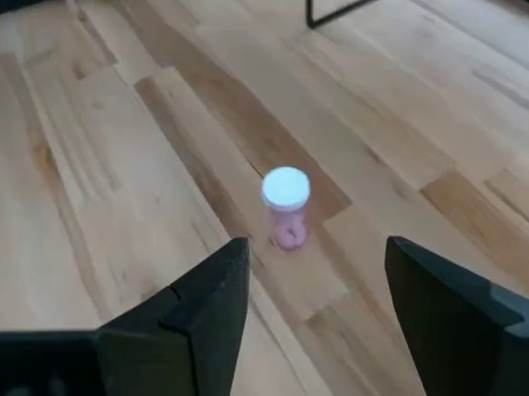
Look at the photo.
The forward offset of the single pink bottle near (285, 208) from the gripper's fingertips along the tool axis is 94 mm.
Seen from the wrist camera, the single pink bottle near (285, 208) is offset from the fingertips by 12 mm to the left.
